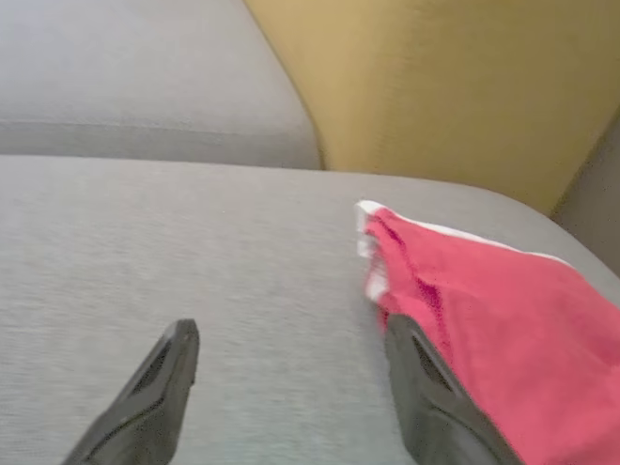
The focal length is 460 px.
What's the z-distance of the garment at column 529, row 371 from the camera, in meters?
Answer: 0.178 m.
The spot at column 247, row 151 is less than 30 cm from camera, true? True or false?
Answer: False.
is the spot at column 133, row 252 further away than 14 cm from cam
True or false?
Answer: True.
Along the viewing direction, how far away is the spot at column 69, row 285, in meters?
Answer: 0.219 m.
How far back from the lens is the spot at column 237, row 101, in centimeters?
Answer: 55.2 cm.
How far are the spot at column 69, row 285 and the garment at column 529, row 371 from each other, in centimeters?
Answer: 20.9 cm.
